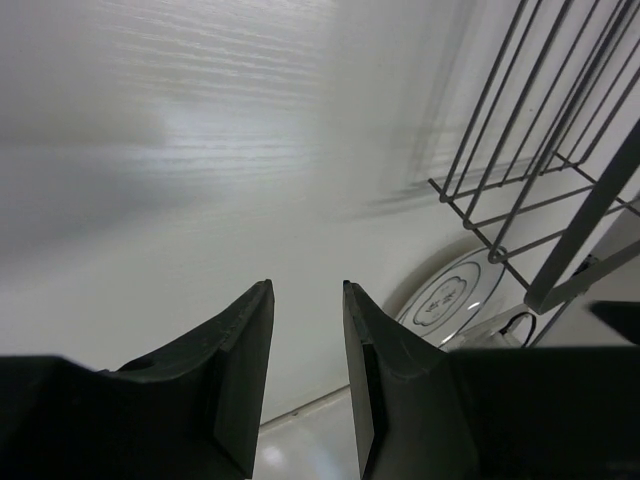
the plate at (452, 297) along-axis offset from the gripper tips (metres): 0.16
side shift to align with the plate (metres; count left as positive): -0.16
